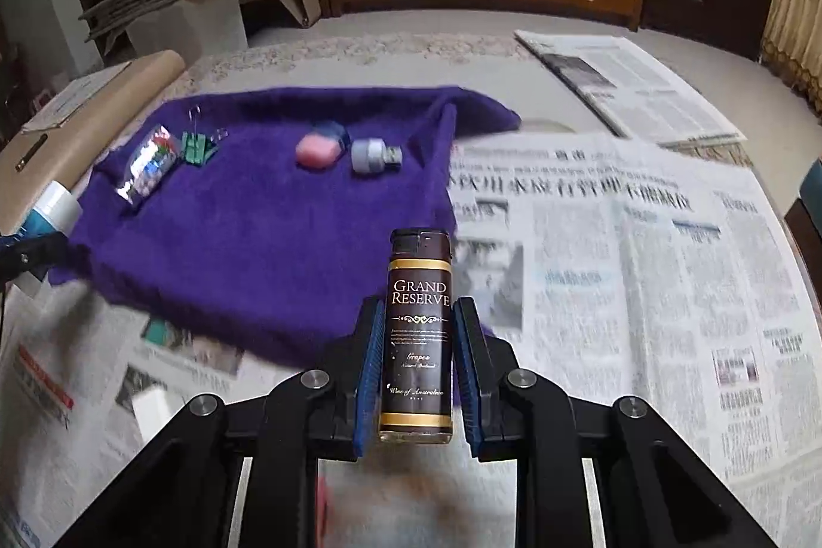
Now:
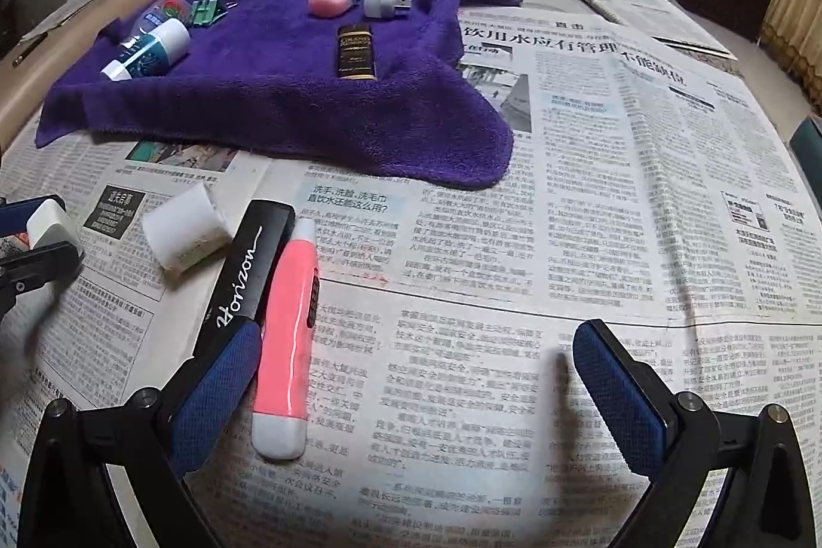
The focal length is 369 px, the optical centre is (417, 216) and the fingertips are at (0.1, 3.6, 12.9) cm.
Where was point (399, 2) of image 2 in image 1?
[389, 155]
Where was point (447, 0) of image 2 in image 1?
[437, 167]
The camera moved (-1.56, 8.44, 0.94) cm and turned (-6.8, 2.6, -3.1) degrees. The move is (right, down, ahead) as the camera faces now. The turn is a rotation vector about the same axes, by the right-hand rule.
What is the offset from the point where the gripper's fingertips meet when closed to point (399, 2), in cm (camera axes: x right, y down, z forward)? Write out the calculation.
Same point in image 1: (389, 155)
Lens distortion: too large to triangulate
Depth ≈ 24.3 cm
Right of the camera ≈ -1.3 cm
Down from the camera ≈ -16.0 cm
Offset = (right, down, depth) − fingertips = (-1.3, -16.0, 24.3) − (0.1, 3.6, 12.9) = (-1.4, -19.6, 11.4) cm
Would the fingertips close on that exact spot? no
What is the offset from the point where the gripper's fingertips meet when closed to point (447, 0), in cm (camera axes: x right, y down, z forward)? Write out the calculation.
Same point in image 1: (437, 167)
Lens distortion: too large to triangulate
Depth ≈ 20.5 cm
Right of the camera ≈ 1.9 cm
Down from the camera ≈ -13.6 cm
Offset = (right, down, depth) − fingertips = (1.9, -13.6, 20.5) − (0.1, 3.6, 12.9) = (1.8, -17.2, 7.6) cm
Would the fingertips close on that exact spot? no
